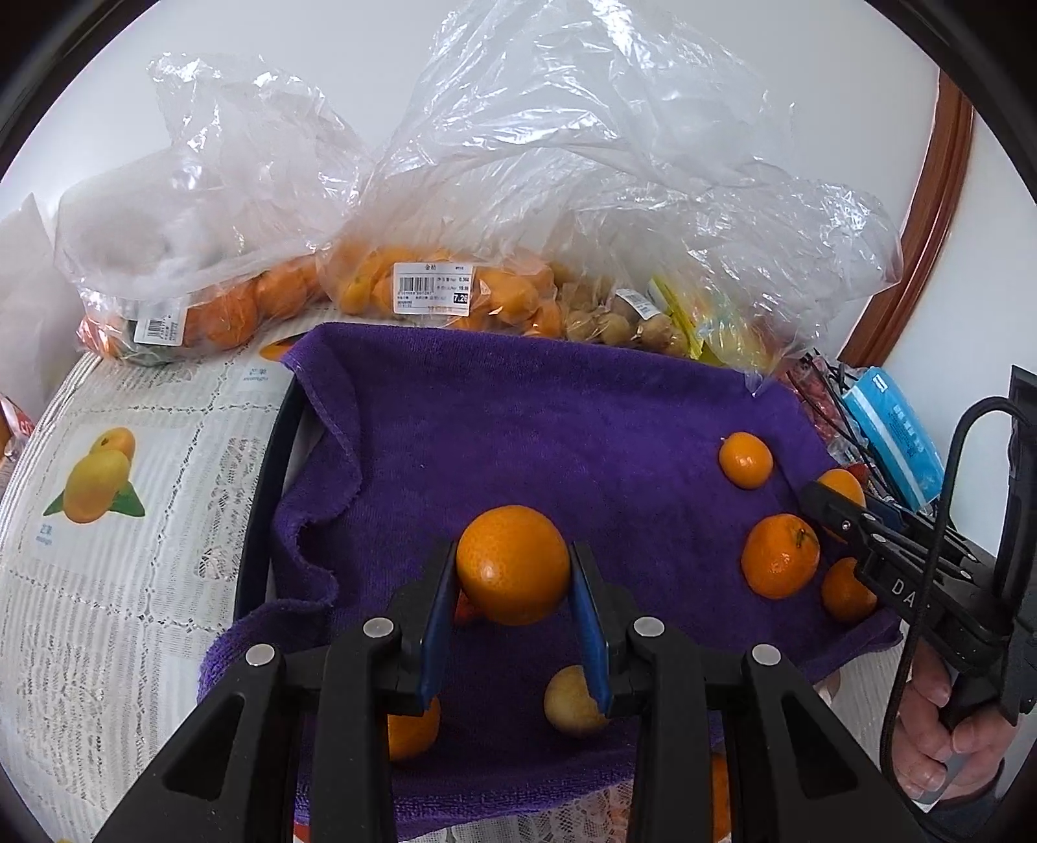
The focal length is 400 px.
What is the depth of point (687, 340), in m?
0.290
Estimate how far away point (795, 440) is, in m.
0.237
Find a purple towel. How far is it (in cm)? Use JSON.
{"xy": [444, 425], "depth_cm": 20.1}
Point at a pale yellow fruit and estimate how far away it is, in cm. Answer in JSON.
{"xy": [570, 707], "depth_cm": 10.6}
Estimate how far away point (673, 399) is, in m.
0.254
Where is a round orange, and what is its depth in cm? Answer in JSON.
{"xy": [512, 557], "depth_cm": 9.7}
